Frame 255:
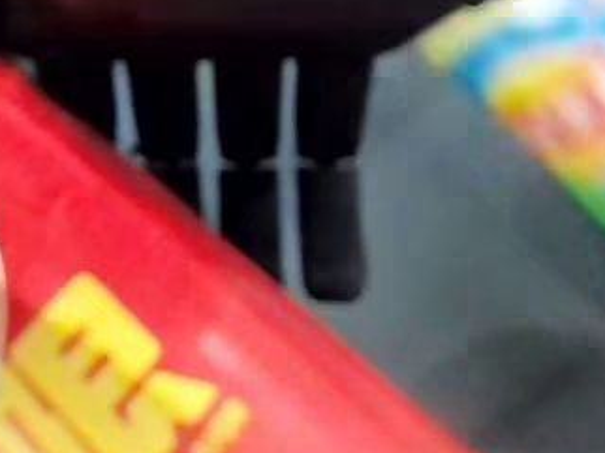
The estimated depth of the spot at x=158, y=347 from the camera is 85 millimeters.
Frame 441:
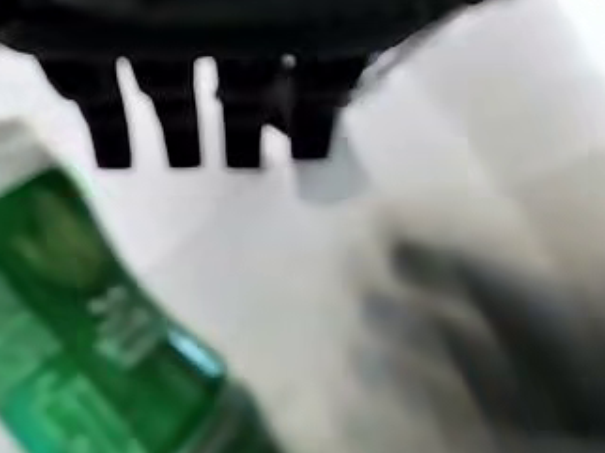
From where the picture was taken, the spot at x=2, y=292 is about 103 millimeters away.
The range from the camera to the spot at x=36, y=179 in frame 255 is 86 millimeters.
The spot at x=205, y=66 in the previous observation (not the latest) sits 136 millimeters from the camera.
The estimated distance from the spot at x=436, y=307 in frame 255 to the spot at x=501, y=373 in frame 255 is 47 millimeters.
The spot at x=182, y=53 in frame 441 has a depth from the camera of 67 millimeters.
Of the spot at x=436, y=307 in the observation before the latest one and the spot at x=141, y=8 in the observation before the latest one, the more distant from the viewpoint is the spot at x=436, y=307 in the observation before the latest one.
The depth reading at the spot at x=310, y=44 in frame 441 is 65 millimeters.
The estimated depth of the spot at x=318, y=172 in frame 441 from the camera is 152 millimeters.
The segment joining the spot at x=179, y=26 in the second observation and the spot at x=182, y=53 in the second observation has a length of 7 millimeters.
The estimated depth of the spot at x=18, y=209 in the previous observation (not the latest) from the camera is 86 millimeters.
